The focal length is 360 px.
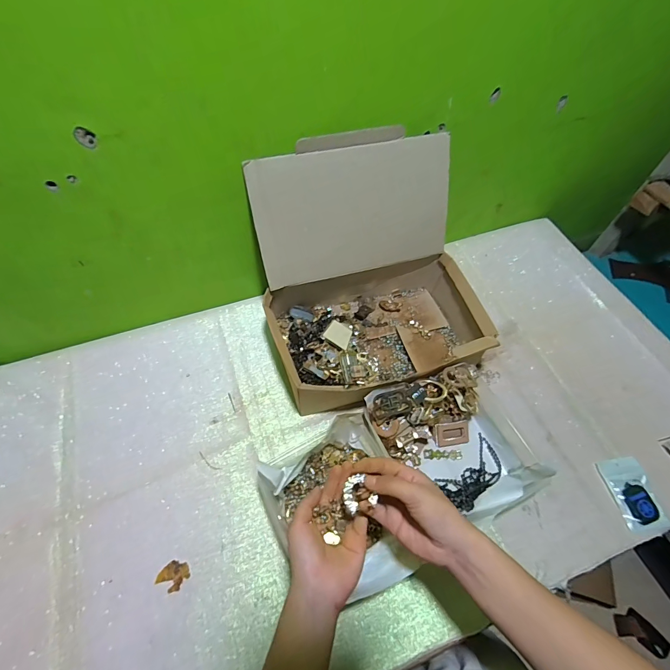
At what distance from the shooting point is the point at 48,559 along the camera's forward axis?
47.1cm

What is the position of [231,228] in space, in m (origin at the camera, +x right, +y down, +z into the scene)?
(-0.159, -0.163, 0.551)

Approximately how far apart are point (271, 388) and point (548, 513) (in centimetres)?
45.6

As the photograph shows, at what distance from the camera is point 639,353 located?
644mm

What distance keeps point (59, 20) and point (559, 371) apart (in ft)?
2.627

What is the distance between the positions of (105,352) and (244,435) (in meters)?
0.289

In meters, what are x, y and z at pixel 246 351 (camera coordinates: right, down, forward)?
(-0.159, 0.030, 0.643)

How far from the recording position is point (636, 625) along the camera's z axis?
0.994 meters

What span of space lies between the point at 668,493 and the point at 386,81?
28.04 inches

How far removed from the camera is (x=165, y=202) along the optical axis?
1.613 feet

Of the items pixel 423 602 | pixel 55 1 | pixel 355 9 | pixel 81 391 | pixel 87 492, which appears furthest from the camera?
pixel 81 391

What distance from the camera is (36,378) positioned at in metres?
0.585

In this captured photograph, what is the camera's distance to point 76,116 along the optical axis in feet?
1.258

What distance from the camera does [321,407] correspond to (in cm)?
57.8

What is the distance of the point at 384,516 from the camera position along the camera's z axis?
1.251 feet

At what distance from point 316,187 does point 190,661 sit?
2.077 feet

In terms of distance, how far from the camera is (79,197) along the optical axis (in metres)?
0.446

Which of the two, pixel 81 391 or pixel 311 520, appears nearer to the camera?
pixel 311 520

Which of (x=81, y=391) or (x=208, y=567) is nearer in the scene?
(x=208, y=567)

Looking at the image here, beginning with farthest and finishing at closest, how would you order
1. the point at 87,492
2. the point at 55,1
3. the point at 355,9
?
1. the point at 87,492
2. the point at 355,9
3. the point at 55,1

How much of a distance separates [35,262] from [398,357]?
0.565m

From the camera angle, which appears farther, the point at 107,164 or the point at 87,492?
the point at 87,492

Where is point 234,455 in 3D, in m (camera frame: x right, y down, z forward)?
(-0.155, 0.186, 0.551)
